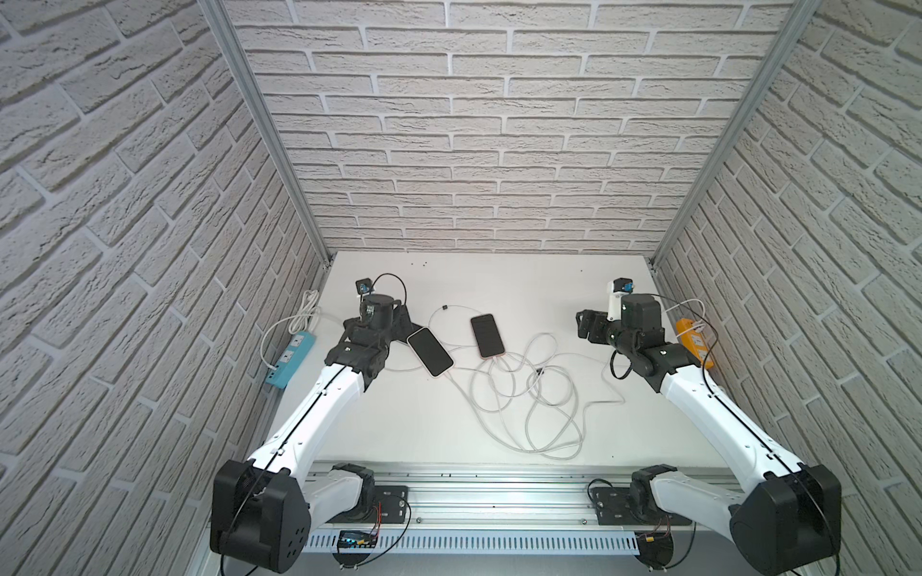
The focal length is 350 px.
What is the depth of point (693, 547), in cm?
70.5
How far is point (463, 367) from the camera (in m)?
0.965
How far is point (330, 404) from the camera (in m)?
0.492
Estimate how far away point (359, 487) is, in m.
0.633
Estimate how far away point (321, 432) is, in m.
0.472
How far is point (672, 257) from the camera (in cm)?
118.7
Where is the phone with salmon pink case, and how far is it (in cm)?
(489, 343), 99.1 cm
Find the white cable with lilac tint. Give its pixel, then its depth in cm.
(443, 306), 109.0 cm
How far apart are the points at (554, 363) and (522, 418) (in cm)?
18.0
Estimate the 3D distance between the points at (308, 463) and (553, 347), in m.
0.681
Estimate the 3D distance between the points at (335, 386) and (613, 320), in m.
0.548
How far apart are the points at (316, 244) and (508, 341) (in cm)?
73.4
